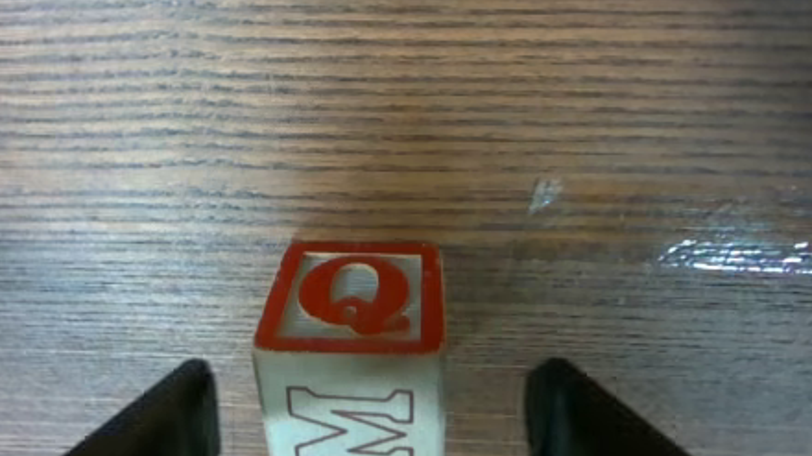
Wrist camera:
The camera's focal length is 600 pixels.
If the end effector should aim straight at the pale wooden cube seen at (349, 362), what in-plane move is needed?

0.4 centimeters left / 0.9 centimeters up

